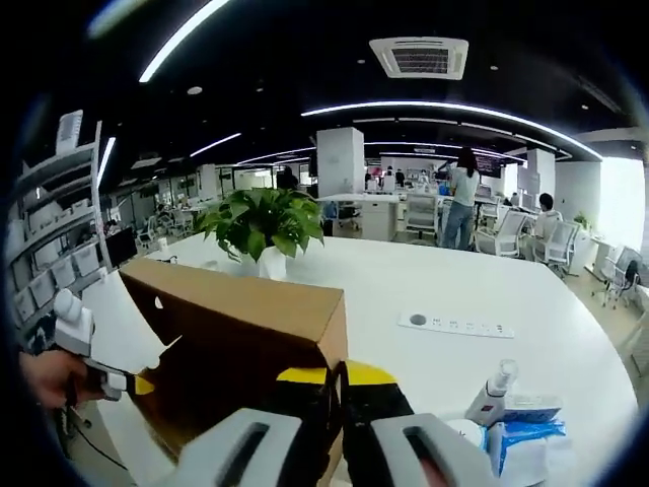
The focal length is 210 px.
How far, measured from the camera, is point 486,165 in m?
2.394

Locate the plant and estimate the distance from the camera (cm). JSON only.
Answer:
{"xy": [258, 223], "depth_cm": 53.5}

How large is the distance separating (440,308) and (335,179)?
16.843 ft

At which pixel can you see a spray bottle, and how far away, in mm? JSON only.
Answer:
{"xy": [496, 391], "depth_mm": 166}

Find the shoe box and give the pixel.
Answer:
[243,325]

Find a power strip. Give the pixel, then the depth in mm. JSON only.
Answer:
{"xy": [460, 326], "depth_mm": 414}

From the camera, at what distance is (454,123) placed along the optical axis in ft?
12.512

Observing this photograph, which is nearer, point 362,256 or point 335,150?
point 362,256

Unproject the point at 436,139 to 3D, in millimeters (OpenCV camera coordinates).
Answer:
(2888, -3525, 4979)

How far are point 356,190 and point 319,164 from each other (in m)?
1.170

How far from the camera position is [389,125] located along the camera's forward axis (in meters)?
4.745

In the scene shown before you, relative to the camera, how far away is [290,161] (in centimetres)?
545.4

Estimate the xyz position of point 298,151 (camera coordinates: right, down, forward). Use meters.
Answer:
(-1.052, -3.030, 5.302)

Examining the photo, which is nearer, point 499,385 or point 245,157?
point 499,385

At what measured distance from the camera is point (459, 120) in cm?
369.0

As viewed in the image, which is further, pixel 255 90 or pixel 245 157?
pixel 245 157

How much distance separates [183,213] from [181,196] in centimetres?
127.9

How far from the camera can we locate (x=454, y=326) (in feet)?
1.377

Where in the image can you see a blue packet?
(527,431)

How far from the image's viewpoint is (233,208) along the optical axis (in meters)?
0.457

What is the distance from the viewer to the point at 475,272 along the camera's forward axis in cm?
66.8

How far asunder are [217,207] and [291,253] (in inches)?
10.26
